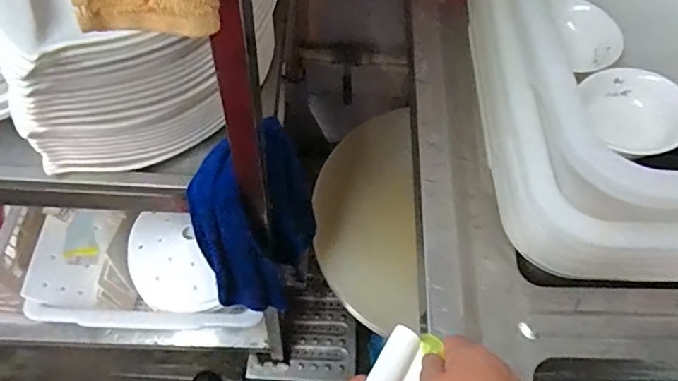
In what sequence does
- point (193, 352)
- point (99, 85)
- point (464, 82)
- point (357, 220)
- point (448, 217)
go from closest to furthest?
point (99, 85) → point (448, 217) → point (464, 82) → point (357, 220) → point (193, 352)

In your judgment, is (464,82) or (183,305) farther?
(183,305)

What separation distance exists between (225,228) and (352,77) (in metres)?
0.611

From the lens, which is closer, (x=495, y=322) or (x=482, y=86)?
(x=495, y=322)

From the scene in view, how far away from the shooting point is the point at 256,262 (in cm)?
68.6

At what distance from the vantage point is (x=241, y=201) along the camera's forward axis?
1.854ft

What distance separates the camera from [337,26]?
104.6 centimetres

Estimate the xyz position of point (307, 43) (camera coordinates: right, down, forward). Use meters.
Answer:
(-0.060, -0.283, 1.071)

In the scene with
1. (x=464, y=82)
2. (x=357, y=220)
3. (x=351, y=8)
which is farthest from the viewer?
(x=351, y=8)

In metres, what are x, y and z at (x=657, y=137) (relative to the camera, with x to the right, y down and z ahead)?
(0.316, -0.053, 0.553)

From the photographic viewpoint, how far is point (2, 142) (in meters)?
0.550

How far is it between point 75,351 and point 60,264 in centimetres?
29.4

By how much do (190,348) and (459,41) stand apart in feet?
2.703

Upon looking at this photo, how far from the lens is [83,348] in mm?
1147

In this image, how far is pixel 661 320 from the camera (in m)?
0.491

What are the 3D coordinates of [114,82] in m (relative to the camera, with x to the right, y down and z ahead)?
(-0.164, -0.079, 0.407)

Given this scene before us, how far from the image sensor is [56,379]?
1.189 m

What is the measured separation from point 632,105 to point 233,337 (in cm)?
83.1

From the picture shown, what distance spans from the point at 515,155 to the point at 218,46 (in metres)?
0.269

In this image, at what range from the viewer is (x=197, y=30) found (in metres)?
0.293

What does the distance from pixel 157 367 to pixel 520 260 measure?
36.63 inches

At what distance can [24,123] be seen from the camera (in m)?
0.424

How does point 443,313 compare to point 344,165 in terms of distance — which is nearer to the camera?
point 443,313
